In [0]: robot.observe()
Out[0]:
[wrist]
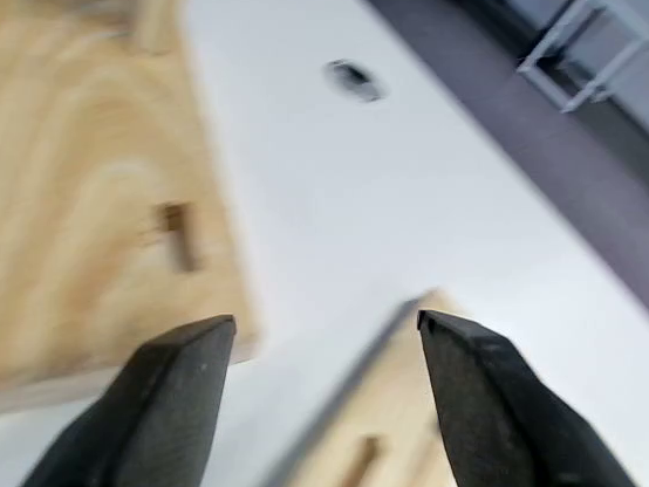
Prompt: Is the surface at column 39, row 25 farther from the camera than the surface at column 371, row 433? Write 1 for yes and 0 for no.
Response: 1

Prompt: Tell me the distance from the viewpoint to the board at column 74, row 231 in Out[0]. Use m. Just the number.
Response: 0.148

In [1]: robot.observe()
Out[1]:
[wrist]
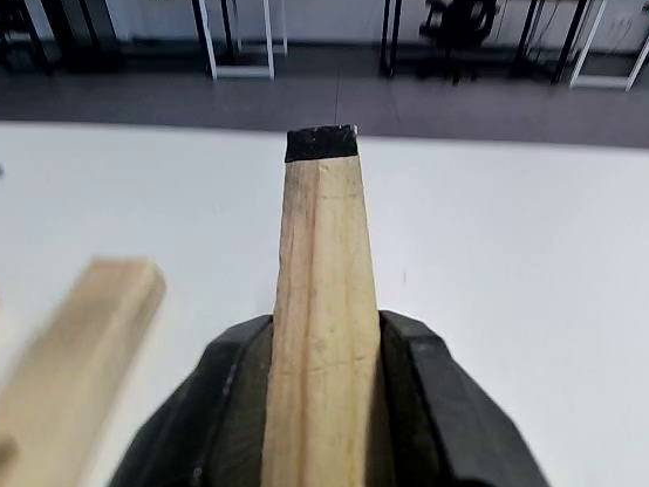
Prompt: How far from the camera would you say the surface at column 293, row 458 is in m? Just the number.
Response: 0.066

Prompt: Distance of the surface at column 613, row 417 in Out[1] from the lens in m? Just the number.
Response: 0.122

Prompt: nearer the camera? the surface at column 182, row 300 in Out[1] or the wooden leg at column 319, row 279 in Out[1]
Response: wooden leg at column 319, row 279 in Out[1]

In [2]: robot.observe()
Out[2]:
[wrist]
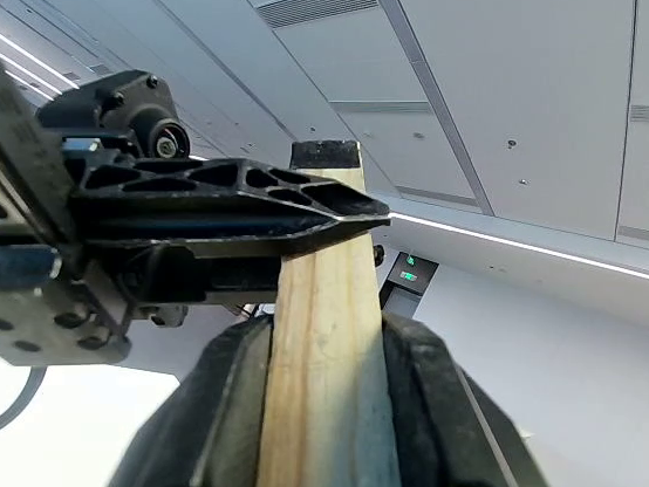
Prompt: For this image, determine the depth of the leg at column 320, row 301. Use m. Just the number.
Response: 0.090

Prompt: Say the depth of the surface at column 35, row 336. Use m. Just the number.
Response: 0.099

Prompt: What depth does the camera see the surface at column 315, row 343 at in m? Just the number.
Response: 0.083

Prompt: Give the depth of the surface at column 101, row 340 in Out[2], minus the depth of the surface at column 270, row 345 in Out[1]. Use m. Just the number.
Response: 0.025

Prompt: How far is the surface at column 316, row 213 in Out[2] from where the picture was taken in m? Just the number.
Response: 0.097

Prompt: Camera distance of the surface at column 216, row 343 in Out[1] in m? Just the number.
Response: 0.074

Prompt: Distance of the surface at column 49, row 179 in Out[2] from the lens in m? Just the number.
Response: 0.092

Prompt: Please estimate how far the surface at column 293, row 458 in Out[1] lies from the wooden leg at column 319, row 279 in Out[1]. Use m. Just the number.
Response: 0.044

